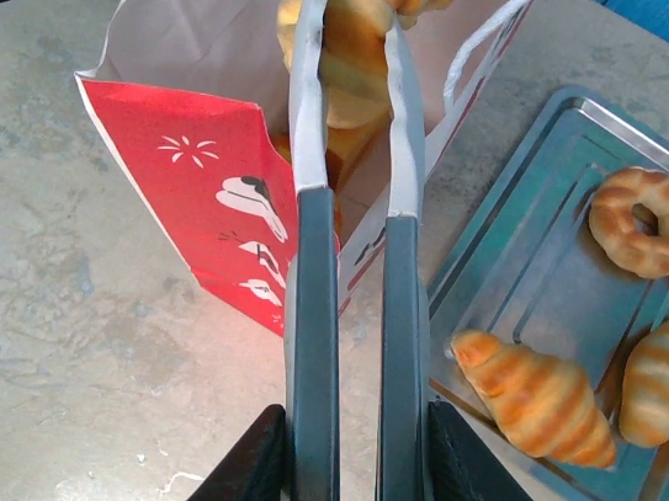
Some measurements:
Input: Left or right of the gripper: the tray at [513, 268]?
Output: right
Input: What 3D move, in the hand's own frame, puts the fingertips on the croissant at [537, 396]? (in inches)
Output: right: 5.3 in, then down: 7.1 in, then forward: 8.0 in
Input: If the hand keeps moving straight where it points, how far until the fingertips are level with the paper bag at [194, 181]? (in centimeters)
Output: 9.8 cm
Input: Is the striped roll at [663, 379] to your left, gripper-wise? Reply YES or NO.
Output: NO
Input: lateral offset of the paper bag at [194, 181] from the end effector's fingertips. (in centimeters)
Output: left: 6.0 cm
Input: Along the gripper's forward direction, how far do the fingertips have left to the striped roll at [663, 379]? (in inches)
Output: 9.2 in
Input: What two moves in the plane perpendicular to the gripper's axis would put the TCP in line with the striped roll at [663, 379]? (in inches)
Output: right: 9.7 in, then down: 7.4 in
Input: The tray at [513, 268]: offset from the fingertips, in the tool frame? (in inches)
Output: right: 5.4 in, then down: 5.1 in, then forward: 12.3 in
